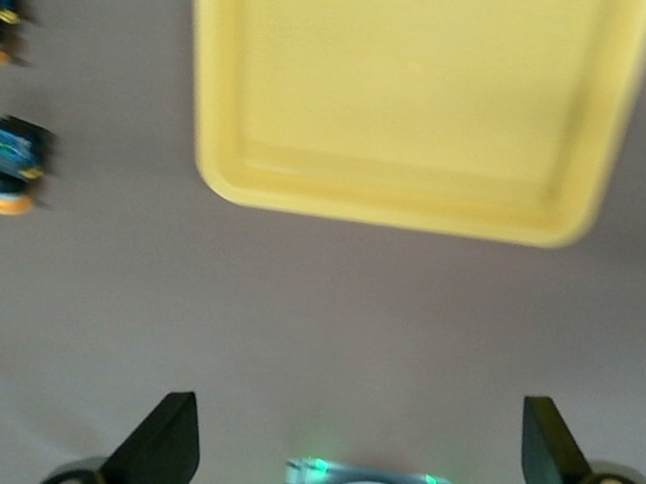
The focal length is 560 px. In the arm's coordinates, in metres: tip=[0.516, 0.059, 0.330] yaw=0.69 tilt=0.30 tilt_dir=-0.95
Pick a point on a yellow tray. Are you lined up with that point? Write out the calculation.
Yellow tray: at (222, 47)
Going straight down, the gripper lands at: (393, 120)
Error right in the image ≈ -0.129 m
Error up in the image ≈ 0.064 m
Image right, in the arm's axes = (cos(yaw), sin(yaw)) = (cos(0.69), sin(0.69)) = (0.771, 0.637)
Image up, in the arm's axes = (-sin(yaw), cos(yaw)) = (-0.637, 0.771)
Move = error right × image right + error up × image up = -0.129 × (0.771, 0.637) + 0.064 × (-0.637, 0.771) = (-0.140, -0.033) m
New position = tip + move = (0.516, 0.059) + (-0.140, -0.033) = (0.376, 0.026) m
Distance to move = √((-0.140)² + (-0.033)²) = 0.144 m
Lined up (within 0.02 m)? 0.144 ≥ 0.02, so no
